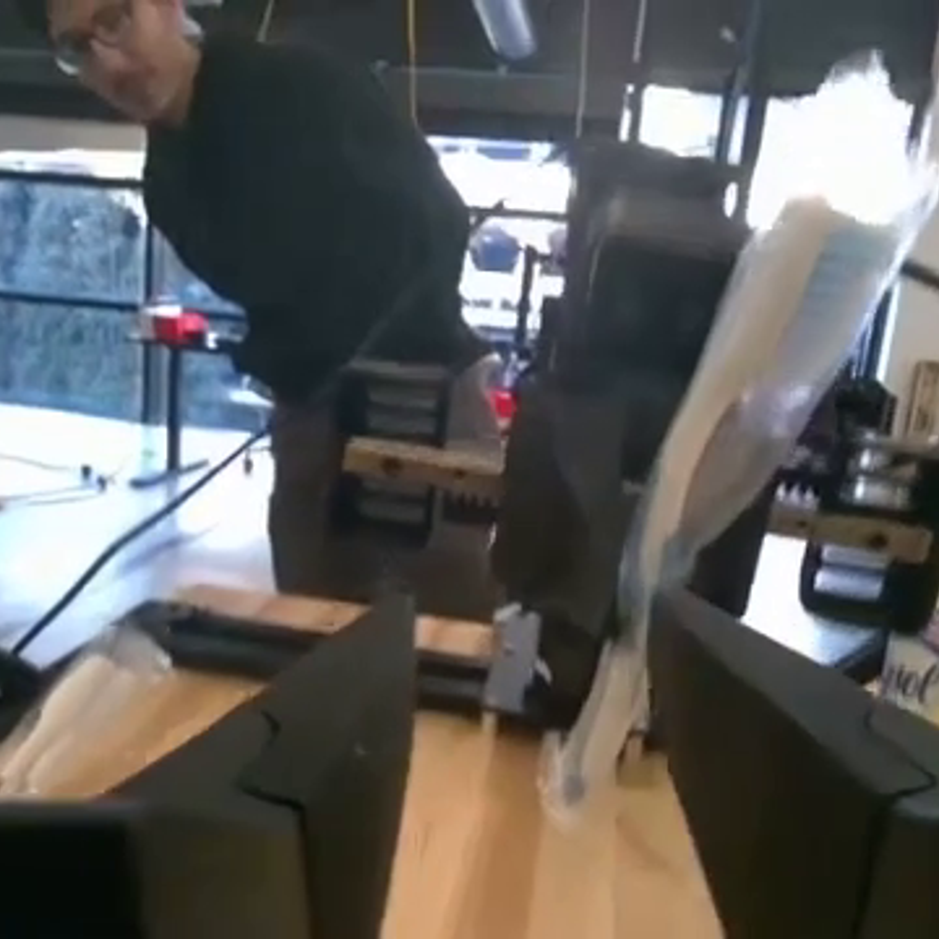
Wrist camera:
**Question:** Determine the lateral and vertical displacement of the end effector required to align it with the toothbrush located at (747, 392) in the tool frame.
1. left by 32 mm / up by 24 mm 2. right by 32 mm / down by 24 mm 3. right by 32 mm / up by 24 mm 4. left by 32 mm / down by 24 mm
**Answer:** 3.

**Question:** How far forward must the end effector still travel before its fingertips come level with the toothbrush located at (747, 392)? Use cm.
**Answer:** 2.6 cm

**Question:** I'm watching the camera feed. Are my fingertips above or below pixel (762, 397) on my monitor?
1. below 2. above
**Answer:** 1.

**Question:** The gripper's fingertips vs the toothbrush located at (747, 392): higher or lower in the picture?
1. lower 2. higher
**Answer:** 1.

